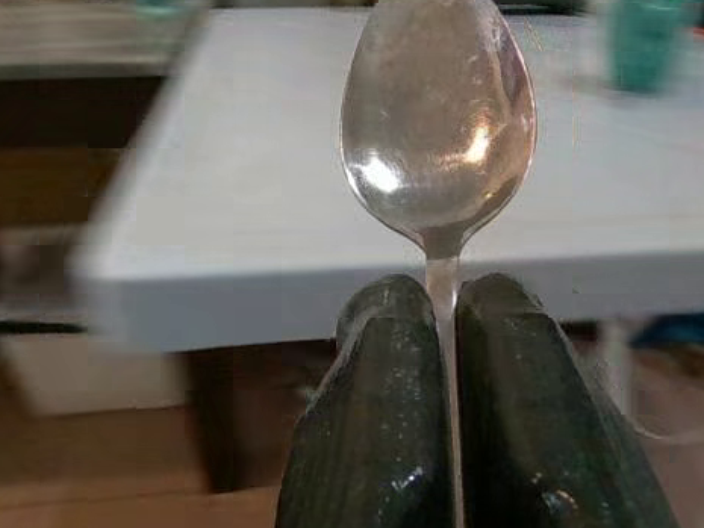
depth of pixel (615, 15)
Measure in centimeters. 46.9 centimeters
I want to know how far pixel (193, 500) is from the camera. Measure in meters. 0.983 meters
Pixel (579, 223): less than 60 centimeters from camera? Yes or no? yes
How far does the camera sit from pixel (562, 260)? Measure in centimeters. 26.9 centimeters
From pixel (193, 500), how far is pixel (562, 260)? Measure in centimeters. 87.9 centimeters
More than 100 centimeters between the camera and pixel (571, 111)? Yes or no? no
